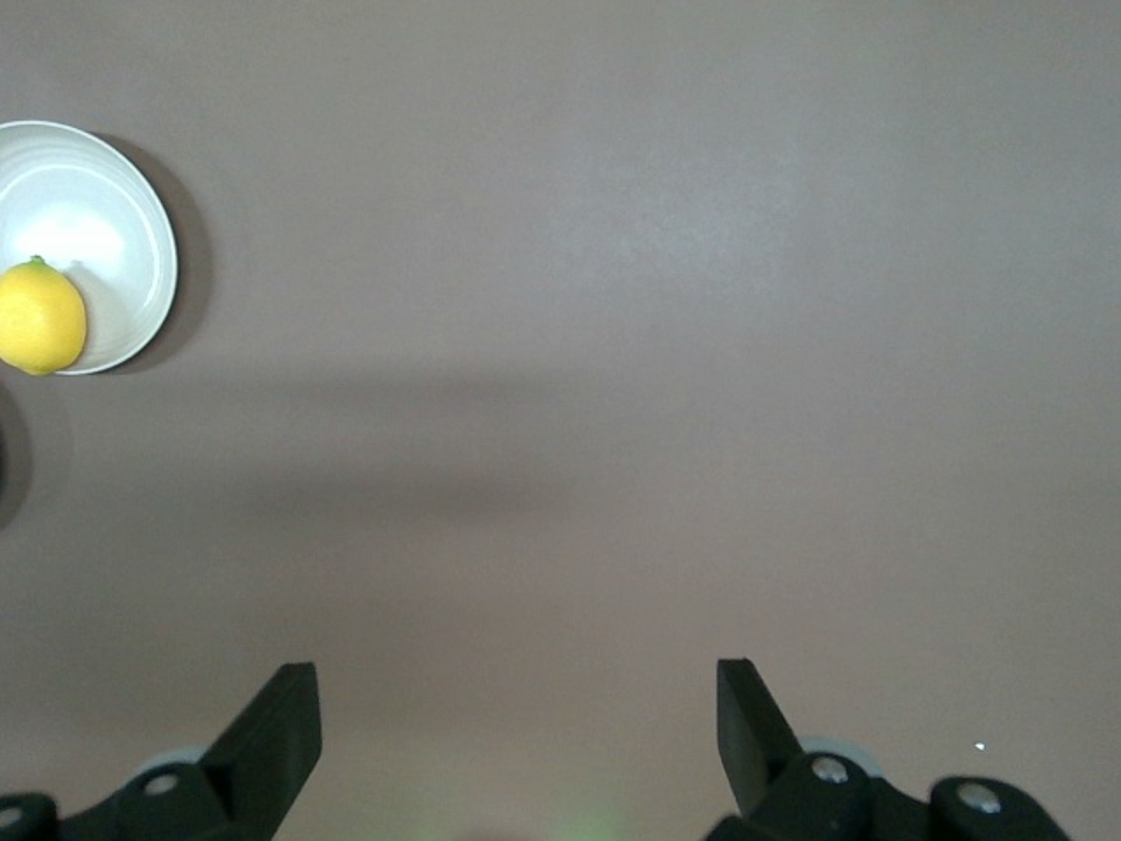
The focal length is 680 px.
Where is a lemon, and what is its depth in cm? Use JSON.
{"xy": [41, 318], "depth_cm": 52.6}
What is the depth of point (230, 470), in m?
0.603
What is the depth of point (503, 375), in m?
0.584
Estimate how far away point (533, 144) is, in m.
0.547
